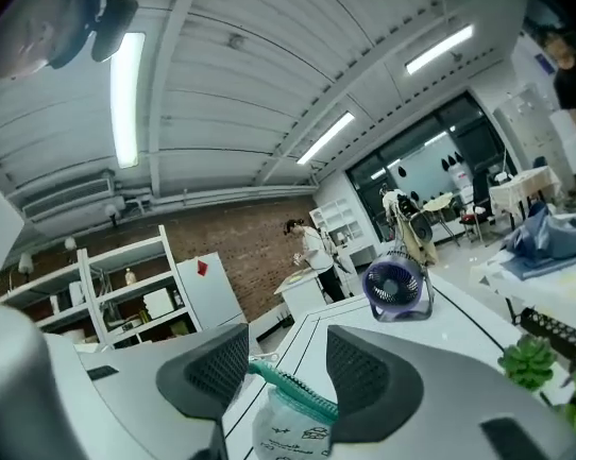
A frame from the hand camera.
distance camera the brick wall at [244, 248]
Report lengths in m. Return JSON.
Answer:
{"estimate_m": 2.75}
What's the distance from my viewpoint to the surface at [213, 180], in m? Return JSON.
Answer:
{"estimate_m": 2.68}
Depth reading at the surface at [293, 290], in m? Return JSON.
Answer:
{"estimate_m": 1.87}
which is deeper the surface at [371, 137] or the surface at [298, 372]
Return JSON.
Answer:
{"estimate": "surface at [371, 137]"}
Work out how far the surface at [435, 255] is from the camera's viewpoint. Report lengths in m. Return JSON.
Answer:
{"estimate_m": 2.01}
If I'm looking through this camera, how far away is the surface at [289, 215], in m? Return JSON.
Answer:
{"estimate_m": 3.68}
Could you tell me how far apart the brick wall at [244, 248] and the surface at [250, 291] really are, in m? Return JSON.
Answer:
{"estimate_m": 0.76}
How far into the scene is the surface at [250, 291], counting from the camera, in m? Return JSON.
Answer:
{"estimate_m": 2.48}
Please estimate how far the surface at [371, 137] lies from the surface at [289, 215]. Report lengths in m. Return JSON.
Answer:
{"estimate_m": 2.54}
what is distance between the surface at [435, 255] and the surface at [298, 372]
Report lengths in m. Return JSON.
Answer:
{"estimate_m": 2.88}
